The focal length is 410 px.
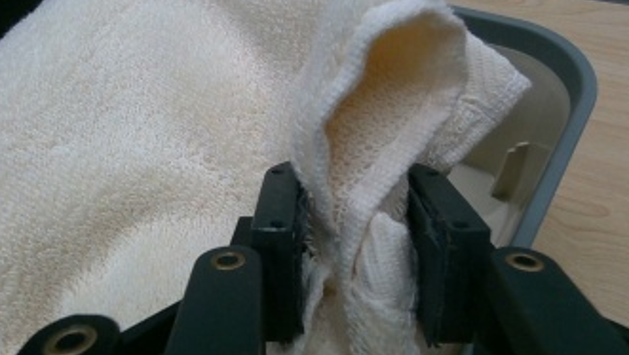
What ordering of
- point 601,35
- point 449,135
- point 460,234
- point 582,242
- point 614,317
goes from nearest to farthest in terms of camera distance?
point 460,234 → point 449,135 → point 614,317 → point 582,242 → point 601,35

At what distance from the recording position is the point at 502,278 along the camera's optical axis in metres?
0.066

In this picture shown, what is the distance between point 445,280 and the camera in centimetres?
7.5

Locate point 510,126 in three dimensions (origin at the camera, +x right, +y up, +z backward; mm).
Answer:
(89, 23, -187)

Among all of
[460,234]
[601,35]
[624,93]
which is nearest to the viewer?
[460,234]

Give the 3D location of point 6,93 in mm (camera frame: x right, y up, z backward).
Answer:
(-91, 25, -120)

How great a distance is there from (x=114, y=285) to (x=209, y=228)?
0.083 ft

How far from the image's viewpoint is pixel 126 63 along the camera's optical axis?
4.74 inches

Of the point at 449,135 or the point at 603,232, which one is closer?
the point at 449,135

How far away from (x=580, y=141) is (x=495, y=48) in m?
0.100

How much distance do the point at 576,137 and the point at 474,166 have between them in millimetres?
95

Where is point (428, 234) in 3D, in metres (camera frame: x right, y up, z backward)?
(0.022, -0.011, -0.080)

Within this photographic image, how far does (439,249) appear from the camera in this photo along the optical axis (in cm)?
7.6

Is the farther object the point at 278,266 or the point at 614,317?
the point at 614,317

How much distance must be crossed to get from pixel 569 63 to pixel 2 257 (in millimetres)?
184

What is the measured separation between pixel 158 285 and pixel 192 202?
0.89 inches

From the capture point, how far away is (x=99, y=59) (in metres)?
0.122

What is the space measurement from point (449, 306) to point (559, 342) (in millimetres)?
24

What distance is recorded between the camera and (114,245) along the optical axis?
10.4cm

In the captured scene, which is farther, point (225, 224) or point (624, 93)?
point (624, 93)

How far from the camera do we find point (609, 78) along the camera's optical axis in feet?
0.838

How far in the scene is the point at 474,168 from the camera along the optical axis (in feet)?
0.726

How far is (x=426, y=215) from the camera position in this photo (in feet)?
0.272
